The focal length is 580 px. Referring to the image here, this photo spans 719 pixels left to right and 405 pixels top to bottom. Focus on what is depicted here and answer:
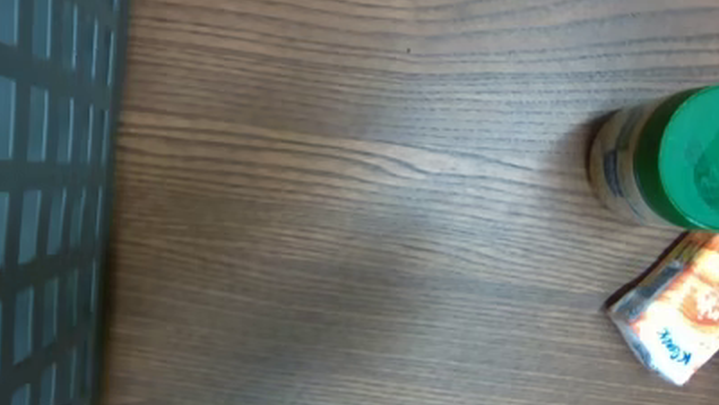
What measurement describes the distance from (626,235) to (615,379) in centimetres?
8.6

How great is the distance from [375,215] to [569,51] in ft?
0.472

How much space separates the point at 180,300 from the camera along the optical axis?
0.336 m

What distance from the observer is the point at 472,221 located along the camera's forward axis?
33.1cm

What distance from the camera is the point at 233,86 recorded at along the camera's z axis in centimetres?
33.1

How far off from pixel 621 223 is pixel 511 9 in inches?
5.40

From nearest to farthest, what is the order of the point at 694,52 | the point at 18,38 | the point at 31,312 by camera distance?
the point at 18,38
the point at 31,312
the point at 694,52

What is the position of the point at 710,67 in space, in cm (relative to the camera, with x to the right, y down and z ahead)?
(20.3, -7.8, 32.5)

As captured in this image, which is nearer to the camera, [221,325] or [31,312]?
[31,312]

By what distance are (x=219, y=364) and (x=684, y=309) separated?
10.29 inches

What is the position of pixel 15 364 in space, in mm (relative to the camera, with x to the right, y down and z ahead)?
(-130, 61, 225)

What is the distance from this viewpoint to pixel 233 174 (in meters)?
0.333

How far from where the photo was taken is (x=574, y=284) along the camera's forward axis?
0.331 metres

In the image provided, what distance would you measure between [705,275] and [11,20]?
1.092ft

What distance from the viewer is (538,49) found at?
327mm

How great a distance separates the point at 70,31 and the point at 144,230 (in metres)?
0.119

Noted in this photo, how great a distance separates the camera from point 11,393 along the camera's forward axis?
0.222 m

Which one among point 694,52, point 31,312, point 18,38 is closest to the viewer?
point 18,38

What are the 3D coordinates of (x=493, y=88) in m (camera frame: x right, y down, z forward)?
(0.076, -0.064, 0.328)

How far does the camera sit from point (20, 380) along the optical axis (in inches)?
9.00

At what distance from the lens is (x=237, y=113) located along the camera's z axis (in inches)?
13.06

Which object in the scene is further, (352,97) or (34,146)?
(352,97)

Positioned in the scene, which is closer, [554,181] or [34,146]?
[34,146]
